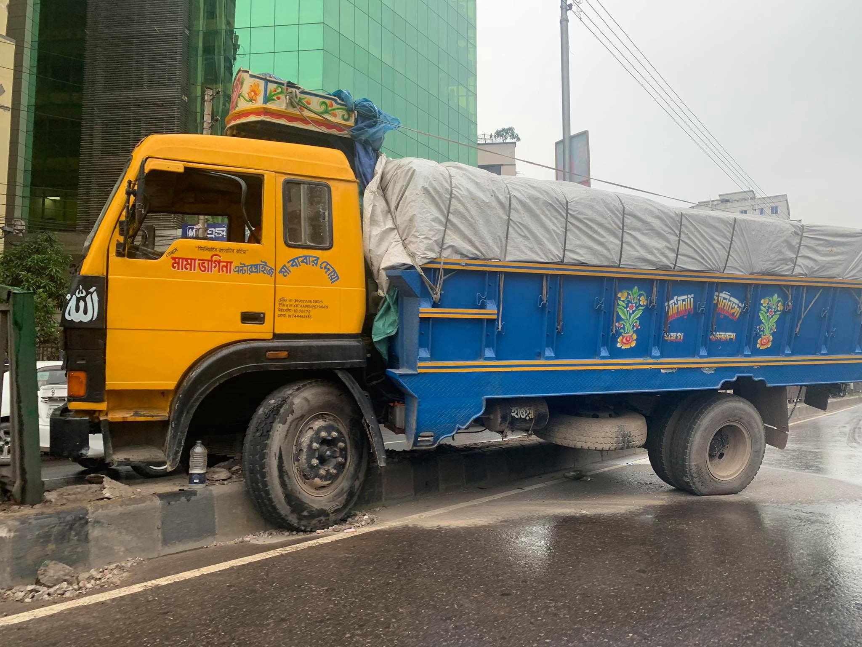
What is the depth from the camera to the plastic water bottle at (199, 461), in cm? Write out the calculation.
Edges: (199, 440), (196, 487)
True span parallel to the image plane ~ 35.4 cm
Span in pixels = sqrt((199 - 196)**2 + (487 - 440)**2) = 47 px
Focal length ~ 620 px
Distance = focal length * true span / span in pixels = 620 * 35.4 / 47 = 467.0 cm
